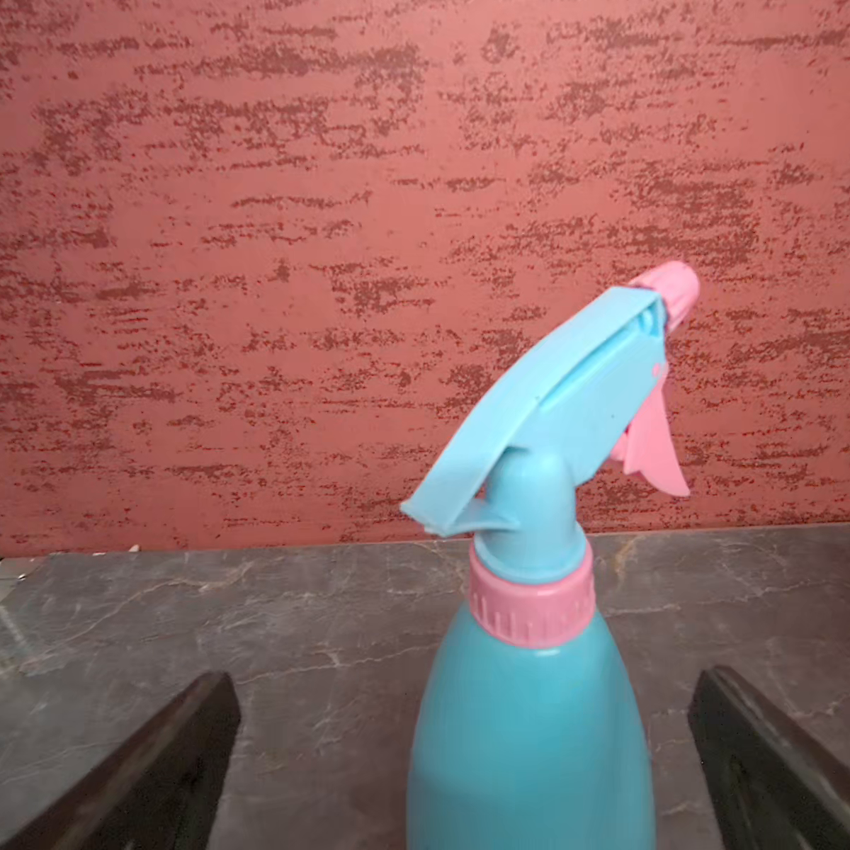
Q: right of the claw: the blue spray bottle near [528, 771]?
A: yes
